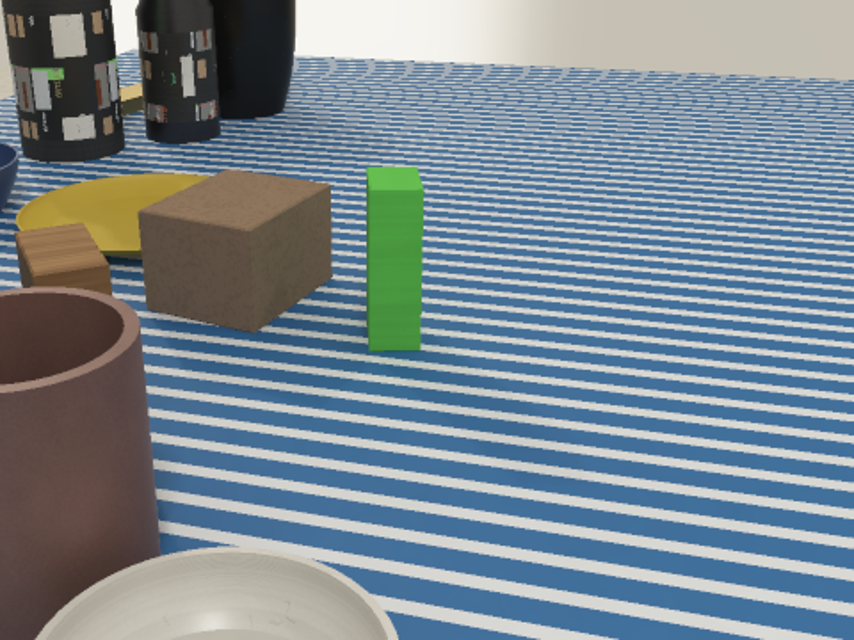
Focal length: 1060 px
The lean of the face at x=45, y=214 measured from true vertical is 69°.
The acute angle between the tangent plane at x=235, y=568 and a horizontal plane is 79°.
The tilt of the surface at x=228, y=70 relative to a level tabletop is 82°.
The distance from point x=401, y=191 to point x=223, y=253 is 3 inches.
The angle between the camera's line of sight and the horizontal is 24°.
